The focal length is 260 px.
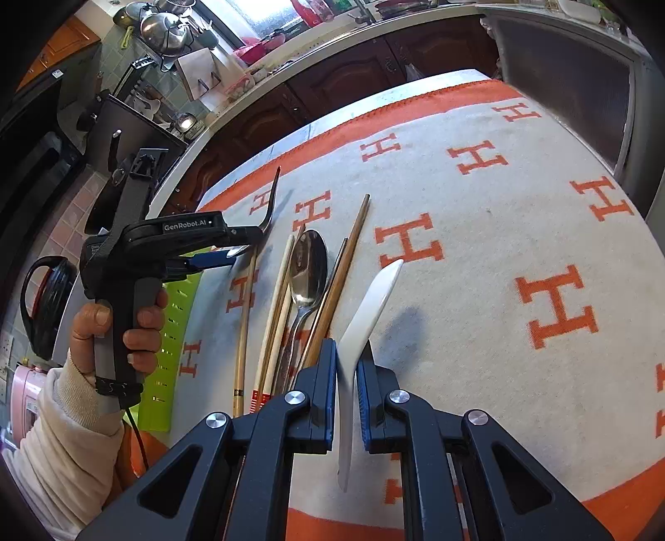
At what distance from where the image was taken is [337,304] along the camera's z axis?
188mm

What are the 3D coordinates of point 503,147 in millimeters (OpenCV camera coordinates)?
(149, -129, 178)

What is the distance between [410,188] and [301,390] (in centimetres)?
18.9

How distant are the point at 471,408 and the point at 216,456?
122 millimetres

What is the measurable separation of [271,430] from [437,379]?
10.0 centimetres

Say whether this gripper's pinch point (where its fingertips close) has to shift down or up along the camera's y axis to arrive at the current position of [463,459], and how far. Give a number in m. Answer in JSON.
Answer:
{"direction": "down", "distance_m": 0.016}

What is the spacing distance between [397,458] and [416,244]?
0.469ft

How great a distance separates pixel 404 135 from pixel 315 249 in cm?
18.4

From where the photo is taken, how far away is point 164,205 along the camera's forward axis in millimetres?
558

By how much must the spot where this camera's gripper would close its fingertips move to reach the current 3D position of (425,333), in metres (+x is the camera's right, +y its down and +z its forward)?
(0.048, -0.008, 0.017)

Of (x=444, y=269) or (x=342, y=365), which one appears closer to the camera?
(x=342, y=365)

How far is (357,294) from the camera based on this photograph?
184 mm

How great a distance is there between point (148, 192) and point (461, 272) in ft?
0.824

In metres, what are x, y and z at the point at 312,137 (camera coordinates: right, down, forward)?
(-0.054, -0.252, 0.379)

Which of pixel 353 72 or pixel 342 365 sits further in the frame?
pixel 353 72

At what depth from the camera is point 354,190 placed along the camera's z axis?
0.244 meters

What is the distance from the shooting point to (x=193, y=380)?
0.234 metres

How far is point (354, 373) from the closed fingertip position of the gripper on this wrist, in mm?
24

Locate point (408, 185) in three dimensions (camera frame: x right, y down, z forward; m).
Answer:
(0.057, -0.089, 0.211)

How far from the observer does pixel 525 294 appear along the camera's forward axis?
12.4 centimetres

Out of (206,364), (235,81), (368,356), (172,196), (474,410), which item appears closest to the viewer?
(474,410)

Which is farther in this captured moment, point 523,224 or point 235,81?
point 235,81

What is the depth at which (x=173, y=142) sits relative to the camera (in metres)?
0.699

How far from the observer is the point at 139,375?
0.474 ft

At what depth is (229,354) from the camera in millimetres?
223

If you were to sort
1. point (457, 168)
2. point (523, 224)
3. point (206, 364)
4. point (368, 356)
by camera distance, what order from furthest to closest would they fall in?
point (206, 364), point (457, 168), point (523, 224), point (368, 356)

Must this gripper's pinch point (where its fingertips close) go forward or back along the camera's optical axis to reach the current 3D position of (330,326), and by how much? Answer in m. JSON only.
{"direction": "forward", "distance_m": 0.053}
